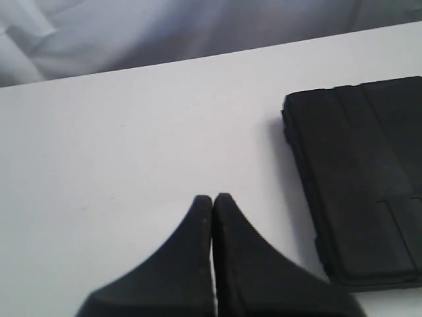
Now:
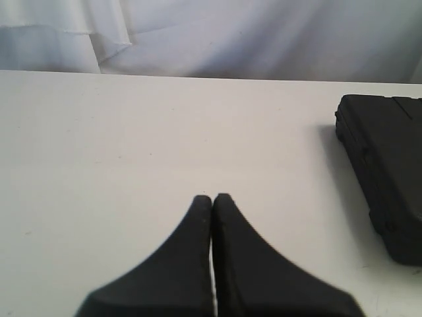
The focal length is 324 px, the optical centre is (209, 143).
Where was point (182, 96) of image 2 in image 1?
[127, 104]
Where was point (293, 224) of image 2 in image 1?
hidden
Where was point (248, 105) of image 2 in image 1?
[196, 103]
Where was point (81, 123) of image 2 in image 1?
[33, 171]
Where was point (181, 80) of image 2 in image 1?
[122, 77]
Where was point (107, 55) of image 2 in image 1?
[33, 44]
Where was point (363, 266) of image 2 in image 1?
hidden
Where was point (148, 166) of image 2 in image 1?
[112, 216]
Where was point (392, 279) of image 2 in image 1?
hidden
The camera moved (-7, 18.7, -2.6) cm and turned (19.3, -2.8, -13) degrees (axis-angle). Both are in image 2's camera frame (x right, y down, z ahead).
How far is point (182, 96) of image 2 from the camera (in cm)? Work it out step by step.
In image 1: (127, 104)
Lens distortion: small
Without the rotation = (127, 104) rotated by (-19.3, 2.8, 13) degrees = (142, 197)
Disparity in y = 197 - 96 = 101 px
Pixels from centre = 197 - 143 = 54 px
Depth = (focal length * move down - pixels from centre * move ahead) / disparity = (324 * 18.7 - 54 * (-2.6)) / 101 = (6058.8 - (-140.4)) / 101 = 6199.2 / 101 = 61.4 cm
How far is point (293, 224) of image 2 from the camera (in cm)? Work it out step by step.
In image 1: hidden, so can't triangulate
Depth: about 35.0 cm
